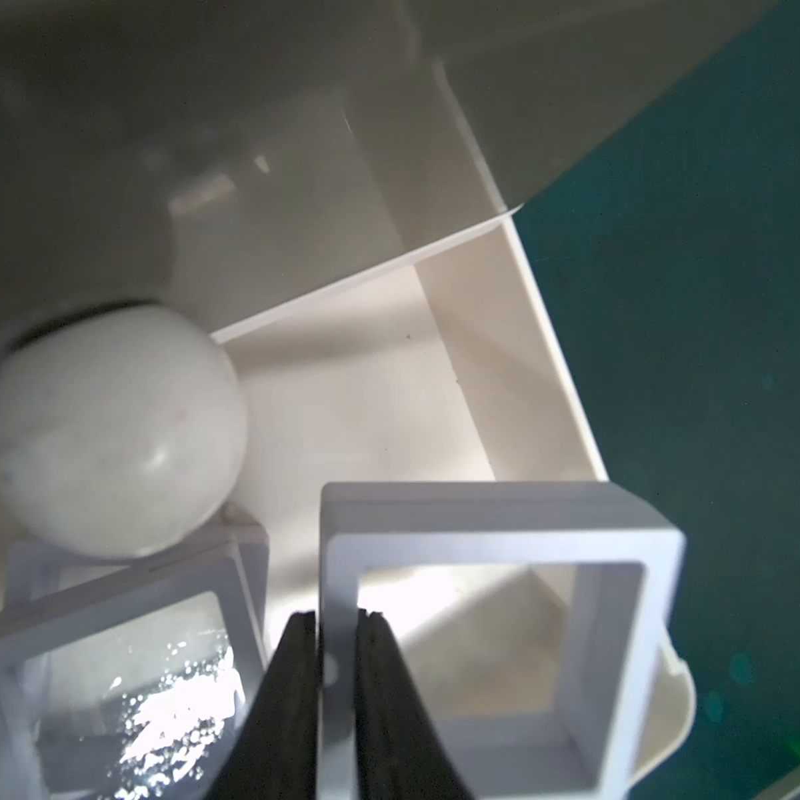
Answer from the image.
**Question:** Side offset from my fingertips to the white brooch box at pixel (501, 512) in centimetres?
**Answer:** 3.2 cm right

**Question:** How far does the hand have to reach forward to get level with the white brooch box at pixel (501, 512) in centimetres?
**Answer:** roughly 0.7 cm

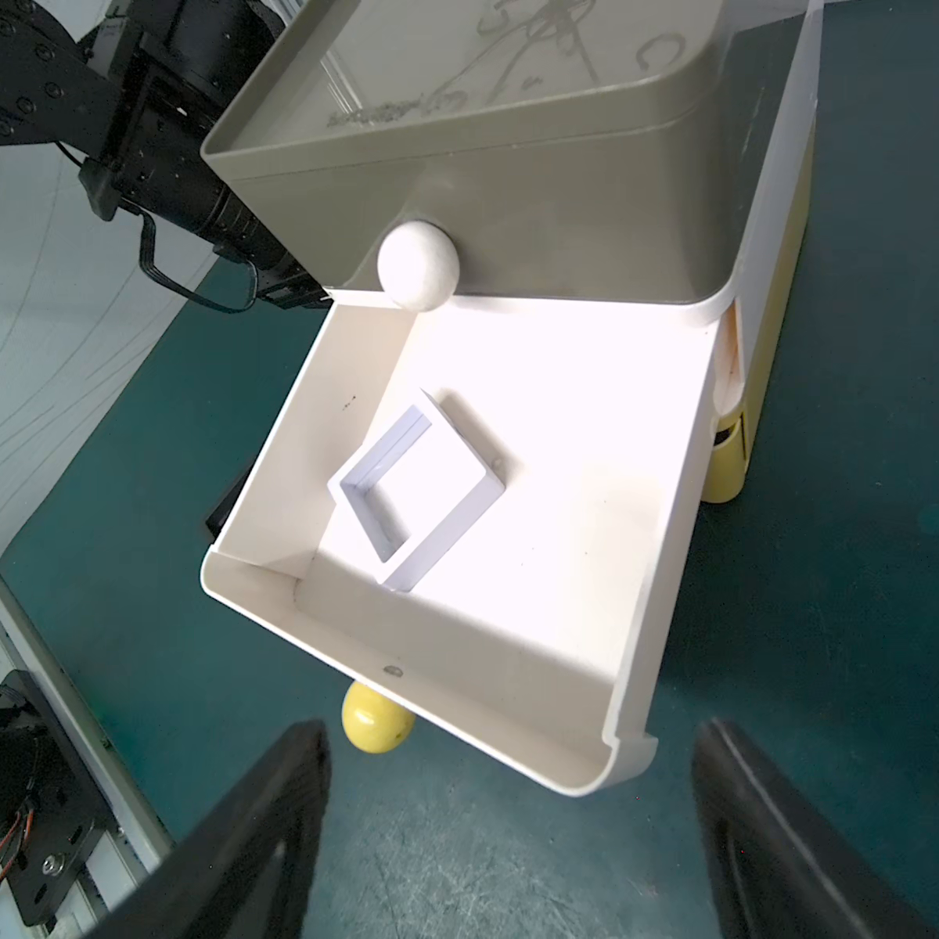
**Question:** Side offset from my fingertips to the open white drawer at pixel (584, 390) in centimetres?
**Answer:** 3.9 cm right

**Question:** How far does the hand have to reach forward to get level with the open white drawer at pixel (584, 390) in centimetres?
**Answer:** roughly 17.2 cm

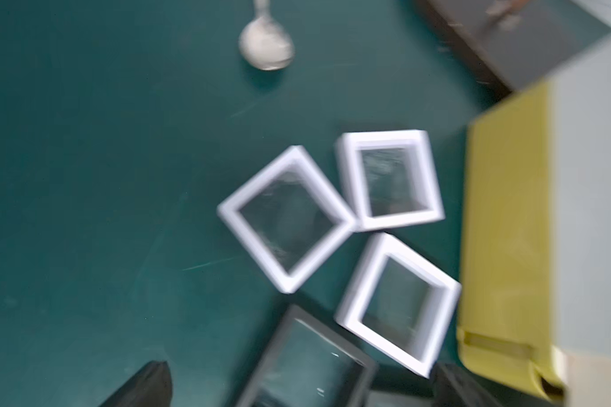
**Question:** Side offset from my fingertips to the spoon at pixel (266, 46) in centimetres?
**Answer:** 2.6 cm left

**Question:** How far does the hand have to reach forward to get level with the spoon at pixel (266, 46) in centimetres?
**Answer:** roughly 19.1 cm

